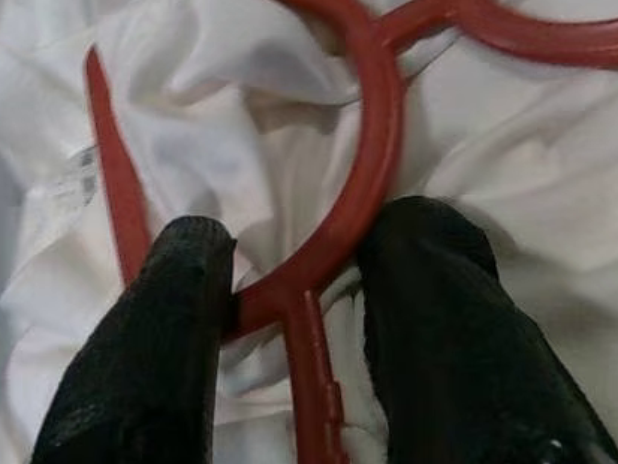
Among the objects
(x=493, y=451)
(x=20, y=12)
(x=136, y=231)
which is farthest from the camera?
(x=20, y=12)

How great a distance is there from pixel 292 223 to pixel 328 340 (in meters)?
0.022

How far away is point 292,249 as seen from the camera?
10.5 centimetres

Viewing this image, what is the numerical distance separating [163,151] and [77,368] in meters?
0.053

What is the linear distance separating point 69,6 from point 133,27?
57 millimetres

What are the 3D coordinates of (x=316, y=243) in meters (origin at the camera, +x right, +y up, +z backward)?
(0.001, -0.002, -0.097)

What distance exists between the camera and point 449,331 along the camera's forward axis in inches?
2.79

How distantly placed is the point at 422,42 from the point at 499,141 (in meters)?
0.023

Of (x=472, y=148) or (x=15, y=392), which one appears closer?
(x=472, y=148)

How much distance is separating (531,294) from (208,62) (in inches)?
2.56

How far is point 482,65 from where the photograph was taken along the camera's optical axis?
10.5 centimetres

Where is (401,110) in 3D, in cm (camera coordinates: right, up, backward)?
(1.5, 2.0, -10.1)

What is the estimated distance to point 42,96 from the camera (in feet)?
0.546

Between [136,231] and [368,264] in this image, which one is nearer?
[368,264]

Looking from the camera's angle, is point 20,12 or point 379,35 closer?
point 379,35

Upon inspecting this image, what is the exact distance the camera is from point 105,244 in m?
0.128

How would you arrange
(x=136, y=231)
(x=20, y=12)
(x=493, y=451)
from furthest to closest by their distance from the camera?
1. (x=20, y=12)
2. (x=136, y=231)
3. (x=493, y=451)

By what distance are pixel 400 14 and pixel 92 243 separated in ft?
0.263

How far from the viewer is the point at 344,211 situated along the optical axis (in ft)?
0.319

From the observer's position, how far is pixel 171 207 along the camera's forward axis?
112 mm

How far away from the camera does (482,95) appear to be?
0.104 meters

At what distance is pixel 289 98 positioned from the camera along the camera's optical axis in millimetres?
108

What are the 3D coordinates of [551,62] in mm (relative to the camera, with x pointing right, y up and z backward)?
(39, 27, -99)
